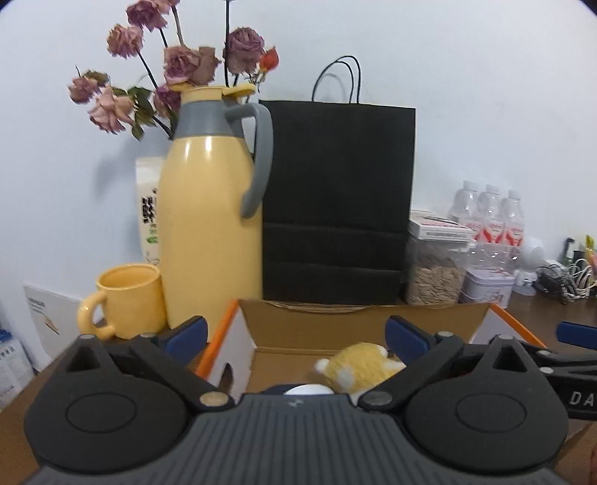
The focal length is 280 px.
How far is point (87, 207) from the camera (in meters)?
0.577

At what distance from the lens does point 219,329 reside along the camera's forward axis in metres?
0.238

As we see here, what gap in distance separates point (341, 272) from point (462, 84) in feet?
1.586

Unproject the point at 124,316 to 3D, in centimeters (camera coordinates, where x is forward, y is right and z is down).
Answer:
(30.2, -22.2, 8.6)

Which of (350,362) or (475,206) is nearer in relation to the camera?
(350,362)

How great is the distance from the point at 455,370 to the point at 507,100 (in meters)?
0.679

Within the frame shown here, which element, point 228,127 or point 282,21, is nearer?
point 228,127

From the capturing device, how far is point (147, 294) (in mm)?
316

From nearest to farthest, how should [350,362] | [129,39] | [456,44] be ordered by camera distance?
[350,362]
[129,39]
[456,44]

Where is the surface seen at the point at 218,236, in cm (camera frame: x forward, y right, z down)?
(30.1, -8.7, -1.4)

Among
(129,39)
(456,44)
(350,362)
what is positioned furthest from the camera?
(456,44)

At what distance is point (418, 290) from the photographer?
0.438 meters

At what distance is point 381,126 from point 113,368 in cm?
43.3

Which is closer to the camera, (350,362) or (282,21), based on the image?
(350,362)

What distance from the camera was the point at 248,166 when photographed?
312mm

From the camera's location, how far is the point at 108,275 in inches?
13.16

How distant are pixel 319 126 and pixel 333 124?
2.2 cm

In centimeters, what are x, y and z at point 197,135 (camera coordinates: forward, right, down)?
(28.7, -11.3, -13.0)

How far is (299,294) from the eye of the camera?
46.4cm

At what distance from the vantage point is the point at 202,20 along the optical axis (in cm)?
43.7

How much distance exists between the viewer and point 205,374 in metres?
0.183

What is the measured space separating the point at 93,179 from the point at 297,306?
626 millimetres

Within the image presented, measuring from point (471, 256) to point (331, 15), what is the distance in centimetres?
57.7
